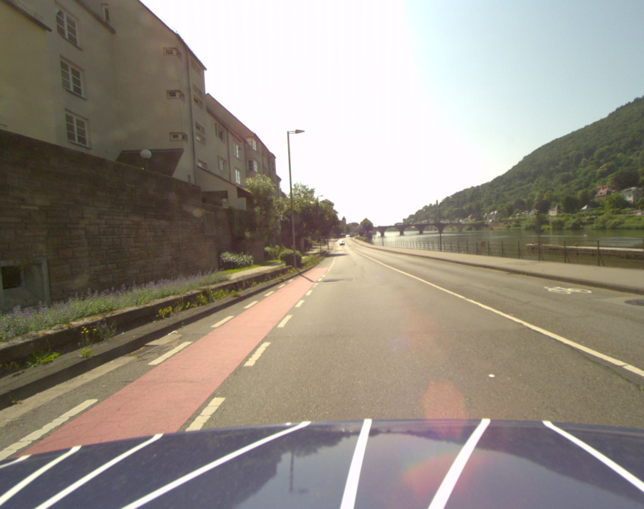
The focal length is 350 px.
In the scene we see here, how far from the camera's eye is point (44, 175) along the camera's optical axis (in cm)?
933

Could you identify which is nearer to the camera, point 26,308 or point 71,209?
point 26,308

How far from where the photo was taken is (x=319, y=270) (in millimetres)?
22807

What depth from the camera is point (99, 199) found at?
11.0 m

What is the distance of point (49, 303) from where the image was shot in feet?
30.7

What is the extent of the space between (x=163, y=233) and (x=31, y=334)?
29.9 feet

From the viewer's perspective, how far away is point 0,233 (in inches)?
326

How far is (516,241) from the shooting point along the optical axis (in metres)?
18.4

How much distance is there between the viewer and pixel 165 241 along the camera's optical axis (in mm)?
14217

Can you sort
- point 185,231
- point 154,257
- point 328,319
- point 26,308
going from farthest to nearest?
point 185,231 → point 154,257 → point 26,308 → point 328,319

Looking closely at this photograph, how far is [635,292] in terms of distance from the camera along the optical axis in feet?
26.3

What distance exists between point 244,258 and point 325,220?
26.8 m

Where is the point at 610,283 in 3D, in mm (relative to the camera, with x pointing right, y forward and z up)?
(8692, 9415, -873)

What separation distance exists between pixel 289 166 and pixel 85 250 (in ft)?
40.0

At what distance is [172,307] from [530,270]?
13274mm

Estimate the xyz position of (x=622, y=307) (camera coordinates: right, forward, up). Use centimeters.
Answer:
(686, 710, -123)

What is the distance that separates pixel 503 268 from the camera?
50.4 feet

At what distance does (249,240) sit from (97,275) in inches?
587

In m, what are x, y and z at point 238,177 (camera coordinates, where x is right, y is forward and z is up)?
(-8.07, 36.75, 7.82)

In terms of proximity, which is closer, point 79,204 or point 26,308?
point 26,308

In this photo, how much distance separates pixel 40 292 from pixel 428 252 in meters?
28.8

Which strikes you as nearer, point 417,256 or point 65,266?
point 65,266

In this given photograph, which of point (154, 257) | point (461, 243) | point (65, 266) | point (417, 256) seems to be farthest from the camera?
point (417, 256)
